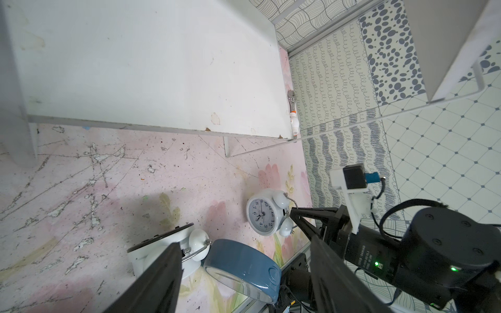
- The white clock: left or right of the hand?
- Hmm, right.
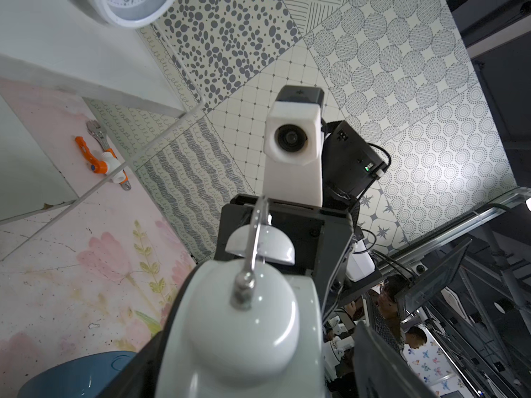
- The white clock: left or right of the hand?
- Hmm, left.
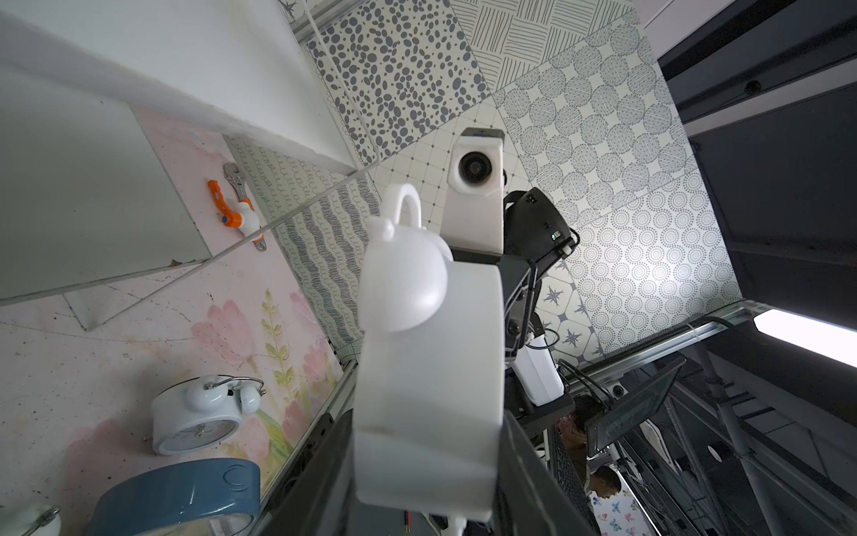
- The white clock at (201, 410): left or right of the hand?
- Hmm, left.
